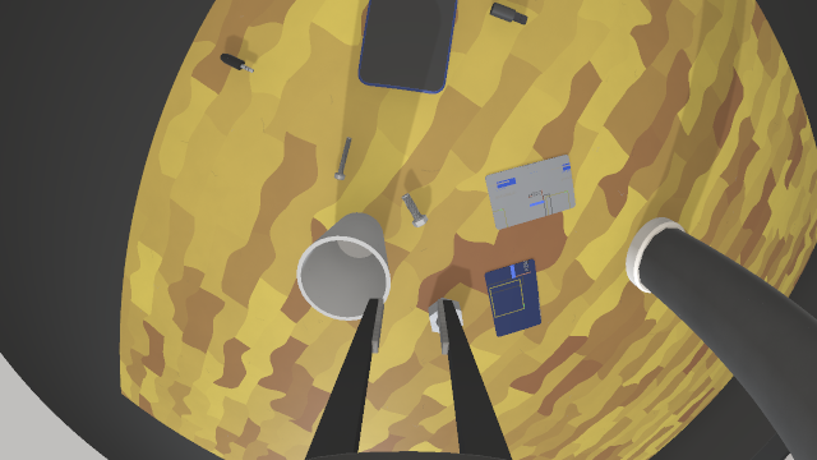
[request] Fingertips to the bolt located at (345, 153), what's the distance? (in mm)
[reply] 162 mm from the fingertips.
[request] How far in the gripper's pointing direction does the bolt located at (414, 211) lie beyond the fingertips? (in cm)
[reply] Close to 13.9 cm.
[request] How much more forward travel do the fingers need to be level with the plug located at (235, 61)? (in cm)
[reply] Close to 13.7 cm.
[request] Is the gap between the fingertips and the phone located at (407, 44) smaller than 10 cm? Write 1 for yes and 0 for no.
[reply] 0
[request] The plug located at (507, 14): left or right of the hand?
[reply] Right, I think.
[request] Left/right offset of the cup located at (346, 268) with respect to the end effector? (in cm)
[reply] 5.7 cm to the left to line up with the cup located at (346, 268).
